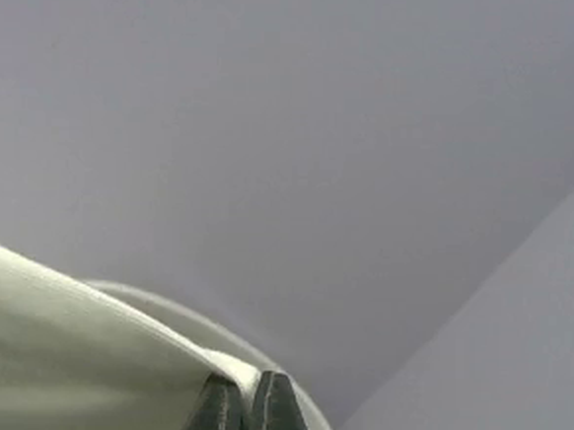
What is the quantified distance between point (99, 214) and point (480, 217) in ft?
1.43

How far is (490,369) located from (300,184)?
0.940 feet

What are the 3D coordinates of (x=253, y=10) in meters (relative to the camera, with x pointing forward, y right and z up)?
(0.806, -0.034, 0.205)

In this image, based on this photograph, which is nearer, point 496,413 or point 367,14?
point 496,413

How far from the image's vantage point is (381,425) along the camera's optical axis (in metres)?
0.89

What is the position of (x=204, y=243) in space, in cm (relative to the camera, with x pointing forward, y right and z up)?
(91.2, -9.7, -3.5)

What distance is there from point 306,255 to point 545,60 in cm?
33.0

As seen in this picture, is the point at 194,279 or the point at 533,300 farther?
the point at 194,279

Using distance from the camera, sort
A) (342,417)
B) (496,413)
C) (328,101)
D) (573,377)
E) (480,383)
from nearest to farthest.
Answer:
1. (573,377)
2. (496,413)
3. (480,383)
4. (328,101)
5. (342,417)

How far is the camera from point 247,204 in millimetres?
887

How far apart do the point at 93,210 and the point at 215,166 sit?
0.522 feet

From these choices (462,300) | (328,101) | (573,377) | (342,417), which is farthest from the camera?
(342,417)

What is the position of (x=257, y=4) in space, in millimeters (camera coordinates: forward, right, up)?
(803, -30, 210)

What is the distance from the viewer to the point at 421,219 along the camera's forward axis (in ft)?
2.86

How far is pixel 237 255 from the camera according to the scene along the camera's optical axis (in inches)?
35.94

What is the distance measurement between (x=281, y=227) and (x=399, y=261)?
14.1 centimetres

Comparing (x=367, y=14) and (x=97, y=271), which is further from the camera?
(x=97, y=271)

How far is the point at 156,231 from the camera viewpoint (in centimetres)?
91.3

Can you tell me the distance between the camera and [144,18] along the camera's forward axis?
32.26 inches

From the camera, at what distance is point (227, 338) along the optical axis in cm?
92.3

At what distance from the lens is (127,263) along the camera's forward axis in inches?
36.78

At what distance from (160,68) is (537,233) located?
17.59 inches

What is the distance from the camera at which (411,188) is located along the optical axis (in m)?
0.86
